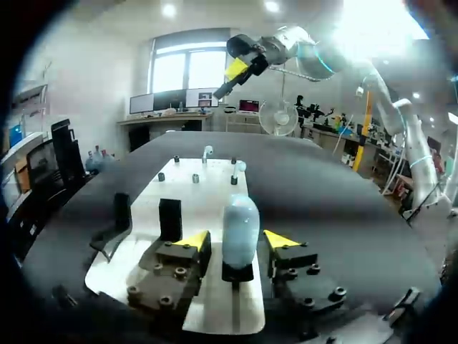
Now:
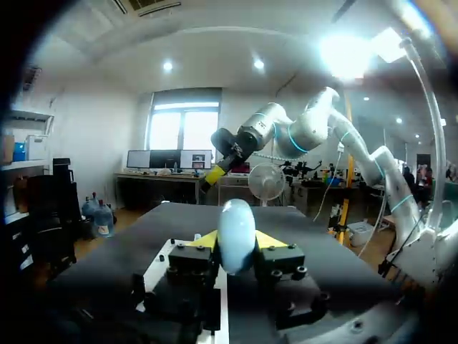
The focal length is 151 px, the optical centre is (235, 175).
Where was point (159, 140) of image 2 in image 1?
[162, 84]
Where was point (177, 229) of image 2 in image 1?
[181, 152]
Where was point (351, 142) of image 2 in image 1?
[375, 83]
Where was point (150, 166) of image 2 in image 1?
[154, 109]
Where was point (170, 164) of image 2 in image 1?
[175, 104]
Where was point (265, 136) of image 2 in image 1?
[288, 49]
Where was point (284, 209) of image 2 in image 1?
[300, 140]
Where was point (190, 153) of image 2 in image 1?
[196, 91]
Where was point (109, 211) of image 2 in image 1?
[113, 159]
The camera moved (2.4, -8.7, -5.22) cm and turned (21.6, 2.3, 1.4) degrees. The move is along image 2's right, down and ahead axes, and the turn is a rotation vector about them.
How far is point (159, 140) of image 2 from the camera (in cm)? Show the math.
In image 1: (162, 84)
Lens distortion: too large to triangulate
Estimated depth ~ 278.4 cm
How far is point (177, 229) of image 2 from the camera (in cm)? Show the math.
In image 1: (181, 152)
Lens distortion: too large to triangulate
Estimated depth ~ 43.2 cm
